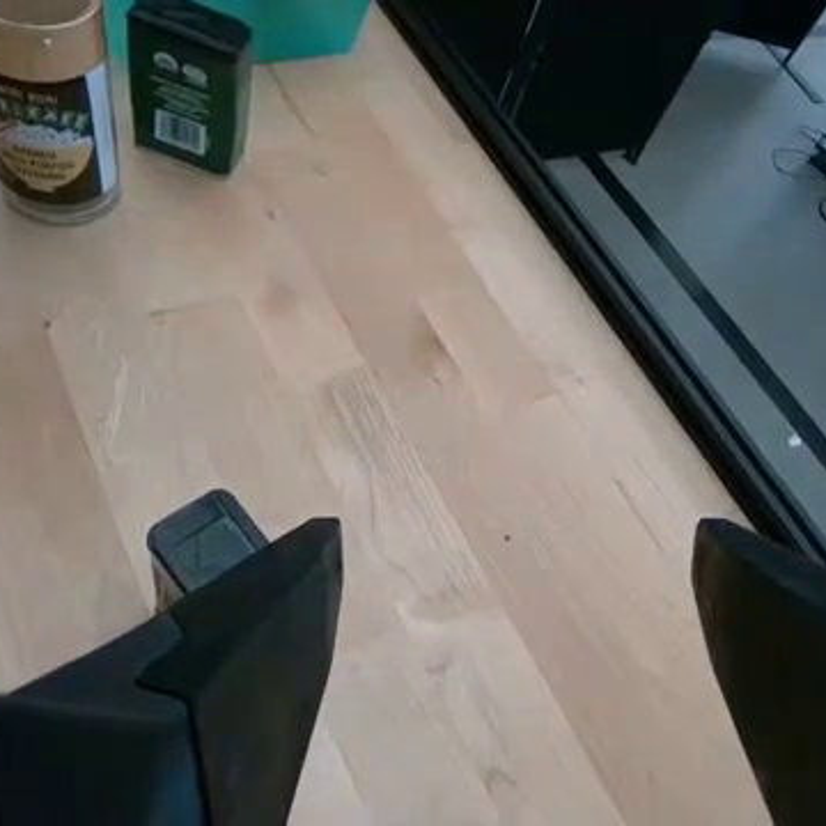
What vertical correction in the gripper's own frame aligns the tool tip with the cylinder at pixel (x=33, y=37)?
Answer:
Up: 9.5 cm
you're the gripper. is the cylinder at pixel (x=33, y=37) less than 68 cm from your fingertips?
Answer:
Yes
